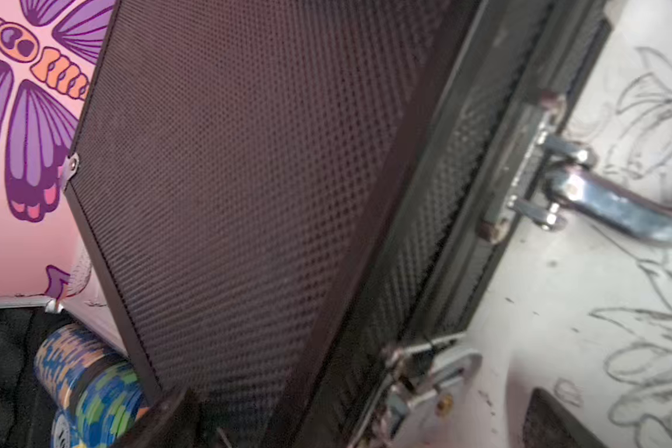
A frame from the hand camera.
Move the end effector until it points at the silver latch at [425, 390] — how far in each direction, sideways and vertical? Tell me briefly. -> Roughly 0.015 m to the right and 0.008 m up.
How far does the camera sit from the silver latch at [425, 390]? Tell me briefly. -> Roughly 0.091 m from the viewpoint.
